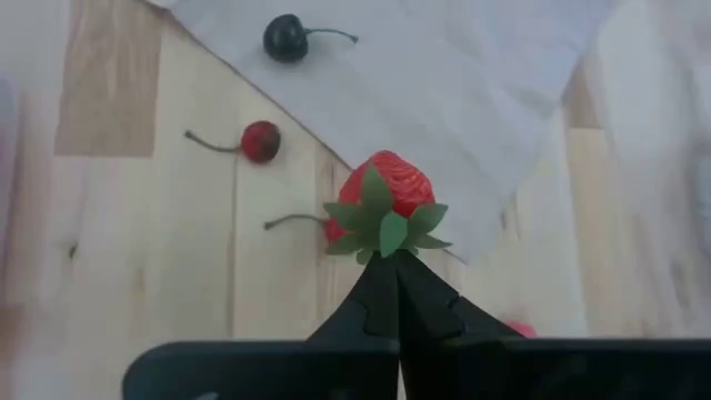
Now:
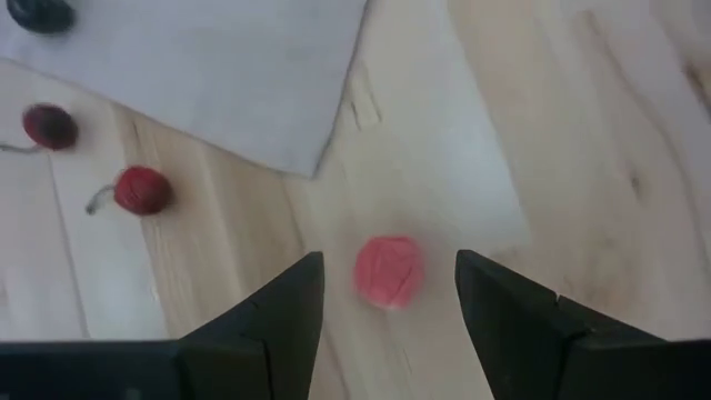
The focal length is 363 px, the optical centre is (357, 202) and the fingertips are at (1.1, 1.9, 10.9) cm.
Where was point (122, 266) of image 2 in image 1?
[287, 291]
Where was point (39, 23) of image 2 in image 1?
[282, 53]
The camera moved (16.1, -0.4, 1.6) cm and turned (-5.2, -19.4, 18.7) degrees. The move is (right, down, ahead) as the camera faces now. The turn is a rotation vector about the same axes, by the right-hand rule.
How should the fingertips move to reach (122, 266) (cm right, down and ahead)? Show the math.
Match in image 1: (287, 291)
Lens distortion: small
Corrected for the turn = (287, 291) rotated by (5.2, 19.4, -18.7) degrees = (436, 255)
Parallax in x = 436 − 122 = 314 px
Pixels from centre = 436 − 357 = 79 px
Depth = (focal length × move right − pixels from centre × move ahead) / parallax = (363 × 16.1 − 79 × 1.6) / 314 = (5844.3 − 126.4) / 314 = 5717.9 / 314 = 18.2 cm
Right of the camera = (x − centre x) × depth / focal length = (122 − 357) × 18.2 / 363 = -11.8 cm
Down from the camera = (y − centre y) × depth / focal length = (266 − 202) × 18.2 / 363 = 3.2 cm
Offset = (right, down, depth) − fingertips = (-11.8, 3.2, 18.2) − (1.1, 1.9, 10.9) = (-12.9, 1.3, 7.3) cm
Would the fingertips close on that exact spot? no
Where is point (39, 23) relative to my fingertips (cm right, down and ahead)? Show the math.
Match in image 1: (282, 53)
Lens distortion: small
Corrected for the turn = (282, 53) rotated by (5.2, 19.4, -18.7) degrees = (354, 32)
Parallax in x = 354 − 39 = 315 px
Pixels from centre = 354 − 357 = -3 px
Depth = (focal length × move right − pixels from centre × move ahead) / parallax = (363 × 16.1 − (-3) × 1.6) / 315 = (5844.3 − (-4.8)) / 315 = 5849.1 / 315 = 18.6 cm
Right of the camera ≈ -16.5 cm
Down from the camera ≈ -9.2 cm
Offset = (right, down, depth) − fingertips = (-16.5, -9.2, 18.6) − (1.1, 1.9, 10.9) = (-17.6, -11.1, 7.7) cm
Would the fingertips close on that exact spot? no
